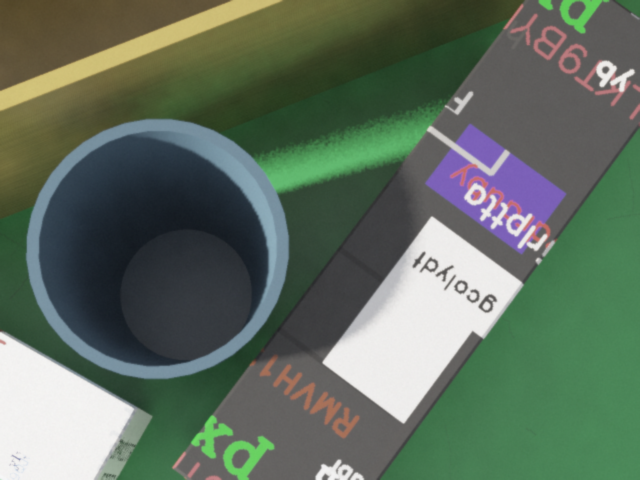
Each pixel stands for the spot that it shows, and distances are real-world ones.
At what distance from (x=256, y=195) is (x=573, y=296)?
0.133m

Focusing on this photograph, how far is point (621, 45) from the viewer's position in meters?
0.493

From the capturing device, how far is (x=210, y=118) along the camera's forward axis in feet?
1.831

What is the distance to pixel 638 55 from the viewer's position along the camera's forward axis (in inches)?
19.41

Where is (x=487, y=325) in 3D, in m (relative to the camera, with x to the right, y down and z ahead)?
(0.043, 0.022, 0.483)

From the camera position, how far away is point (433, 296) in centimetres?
48.4

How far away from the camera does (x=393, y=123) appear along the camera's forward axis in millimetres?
582

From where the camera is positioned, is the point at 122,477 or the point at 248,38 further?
the point at 122,477

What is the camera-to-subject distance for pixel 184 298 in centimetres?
57.0

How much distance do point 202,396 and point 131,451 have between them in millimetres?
27

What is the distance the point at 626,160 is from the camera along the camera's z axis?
0.581 meters

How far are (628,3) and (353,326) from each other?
0.167 m

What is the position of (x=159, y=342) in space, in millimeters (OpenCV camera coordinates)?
(-48, 31, 568)

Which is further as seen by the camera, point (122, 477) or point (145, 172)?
point (122, 477)

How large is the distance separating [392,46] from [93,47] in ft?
0.309

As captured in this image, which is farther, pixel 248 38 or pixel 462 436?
pixel 462 436

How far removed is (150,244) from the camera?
57.3 centimetres
